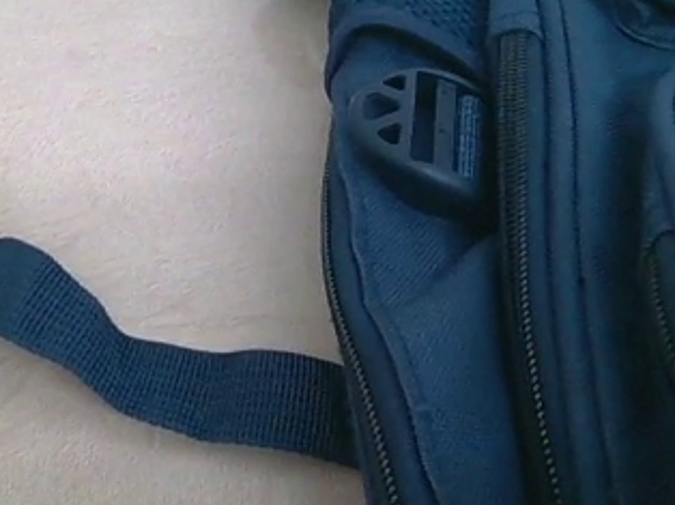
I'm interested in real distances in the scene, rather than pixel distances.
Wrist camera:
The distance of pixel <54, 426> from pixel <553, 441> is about 104 millimetres.
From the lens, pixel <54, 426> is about 177 millimetres away.
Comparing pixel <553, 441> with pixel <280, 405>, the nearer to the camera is pixel <553, 441>.
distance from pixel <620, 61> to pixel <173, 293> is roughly 111 millimetres
